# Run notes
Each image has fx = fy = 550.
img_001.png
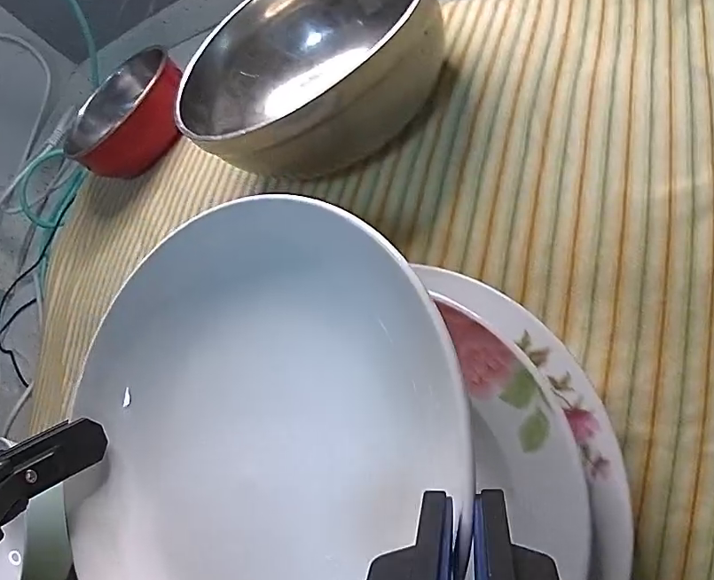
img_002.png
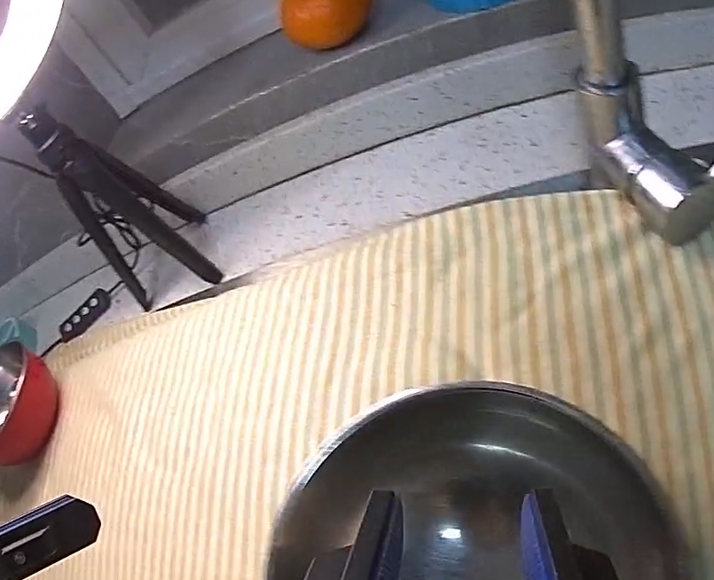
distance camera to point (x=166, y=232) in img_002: 41.5 centimetres
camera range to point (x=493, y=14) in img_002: 35.9 centimetres
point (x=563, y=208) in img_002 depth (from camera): 29.0 centimetres
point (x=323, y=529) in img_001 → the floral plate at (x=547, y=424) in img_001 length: 7.5 centimetres
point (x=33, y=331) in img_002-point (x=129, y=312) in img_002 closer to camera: point (x=129, y=312) in img_002
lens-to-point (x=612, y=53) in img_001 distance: 23.8 centimetres
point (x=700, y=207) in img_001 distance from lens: 18.6 centimetres
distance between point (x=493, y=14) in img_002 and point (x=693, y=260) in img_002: 23.6 centimetres
